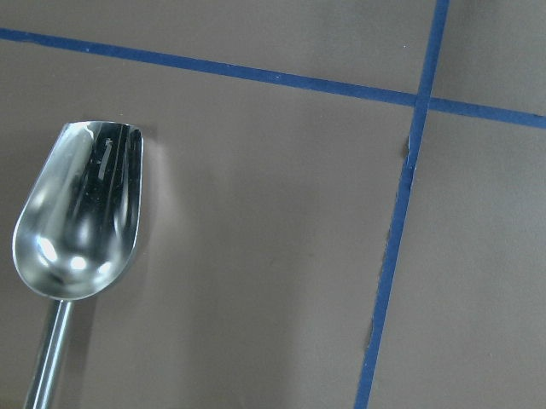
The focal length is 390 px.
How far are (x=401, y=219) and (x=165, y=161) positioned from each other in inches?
7.97

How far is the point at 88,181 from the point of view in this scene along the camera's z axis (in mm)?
313

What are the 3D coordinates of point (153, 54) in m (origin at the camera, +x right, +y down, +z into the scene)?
(-0.104, -0.129, 0.340)

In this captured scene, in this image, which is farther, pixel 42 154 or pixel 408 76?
pixel 42 154

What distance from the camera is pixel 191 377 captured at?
1.093 feet

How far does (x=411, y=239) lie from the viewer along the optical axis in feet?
1.04

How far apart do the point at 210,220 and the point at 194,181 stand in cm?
3.5

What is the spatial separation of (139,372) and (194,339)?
2.24 inches

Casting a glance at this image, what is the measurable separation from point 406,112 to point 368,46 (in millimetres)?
62

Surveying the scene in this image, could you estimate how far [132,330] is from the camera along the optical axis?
0.34 meters

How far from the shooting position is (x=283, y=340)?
0.33m

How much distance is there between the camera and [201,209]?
335 mm

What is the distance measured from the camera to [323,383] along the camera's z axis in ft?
1.06

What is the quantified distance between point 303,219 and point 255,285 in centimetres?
6.8

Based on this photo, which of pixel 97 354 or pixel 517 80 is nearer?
pixel 517 80

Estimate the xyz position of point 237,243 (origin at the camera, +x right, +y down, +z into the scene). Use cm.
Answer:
(-3.1, 3.4, 33.1)

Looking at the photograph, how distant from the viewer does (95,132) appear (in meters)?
0.32

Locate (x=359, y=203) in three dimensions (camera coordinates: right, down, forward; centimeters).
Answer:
(7.0, 0.0, 32.2)

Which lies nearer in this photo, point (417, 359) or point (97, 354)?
point (417, 359)

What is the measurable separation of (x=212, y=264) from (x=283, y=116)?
138 millimetres

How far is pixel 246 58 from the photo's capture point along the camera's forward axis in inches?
13.11
